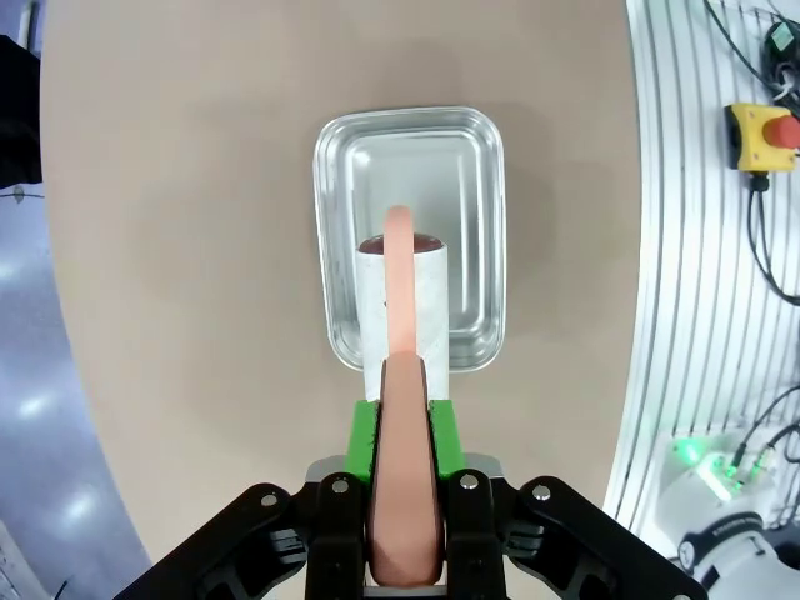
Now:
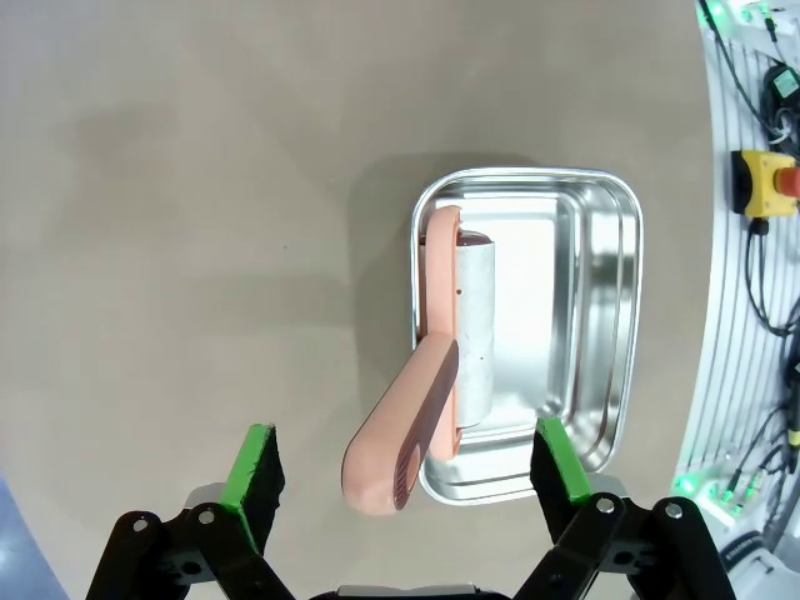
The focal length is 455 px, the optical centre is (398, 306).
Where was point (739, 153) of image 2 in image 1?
[731, 106]
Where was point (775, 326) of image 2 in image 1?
[791, 295]
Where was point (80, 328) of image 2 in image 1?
[133, 240]
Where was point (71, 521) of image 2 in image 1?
[115, 392]
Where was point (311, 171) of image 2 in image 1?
[277, 129]
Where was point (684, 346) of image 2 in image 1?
[612, 275]
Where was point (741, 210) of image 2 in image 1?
[736, 165]
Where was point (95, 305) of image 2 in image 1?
[143, 224]
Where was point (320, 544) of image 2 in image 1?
[288, 418]
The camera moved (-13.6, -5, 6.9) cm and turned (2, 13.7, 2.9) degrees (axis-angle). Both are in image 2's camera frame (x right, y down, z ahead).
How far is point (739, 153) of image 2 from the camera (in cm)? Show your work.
Same point in image 1: (731, 106)
Lens distortion: too large to triangulate
Estimated depth: about 41.0 cm
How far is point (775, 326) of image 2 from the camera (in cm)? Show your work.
Same point in image 1: (791, 295)
Lens distortion: too large to triangulate
Estimated depth: about 49.7 cm
